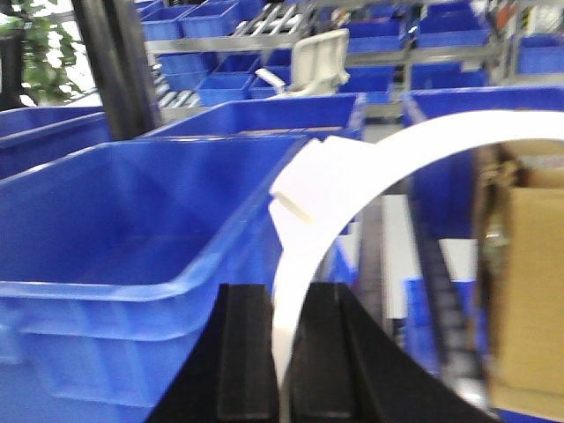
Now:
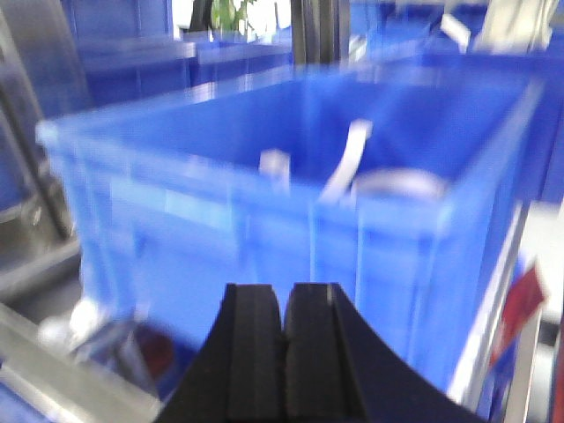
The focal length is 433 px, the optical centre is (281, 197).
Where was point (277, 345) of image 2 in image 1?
on the gripper
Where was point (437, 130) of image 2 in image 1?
[239, 181]
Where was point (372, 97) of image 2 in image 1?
[178, 159]
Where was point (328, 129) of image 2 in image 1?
[145, 194]
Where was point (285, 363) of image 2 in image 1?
on the gripper
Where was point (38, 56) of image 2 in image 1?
out of view
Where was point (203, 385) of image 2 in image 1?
on the gripper
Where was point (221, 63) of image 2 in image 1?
[24, 141]
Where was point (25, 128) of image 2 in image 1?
out of view
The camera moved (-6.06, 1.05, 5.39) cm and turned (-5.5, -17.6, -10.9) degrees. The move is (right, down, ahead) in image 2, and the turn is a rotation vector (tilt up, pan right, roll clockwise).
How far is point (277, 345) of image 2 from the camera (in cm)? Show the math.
In image 1: it moves with the camera, so can't triangulate
Depth by eye ≈ 8.9 cm
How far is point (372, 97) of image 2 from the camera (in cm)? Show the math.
In image 1: (178, 159)
Lens distortion: small
Without the rotation = (178, 159) rotated by (5.5, 17.6, 10.9) degrees = (325, 112)
Disparity in x = 325 − 372 = -47 px
Pixels from centre = 325 − 281 = 44 px
Depth = (focal length × move right − pixels from centre × move ahead) / disparity = (433 × (-6.06) − 44 × 5.39) / (-47) = (-2623.98 − 237.16) / (-47) = -2861.14 / (-47) = 60.9 cm
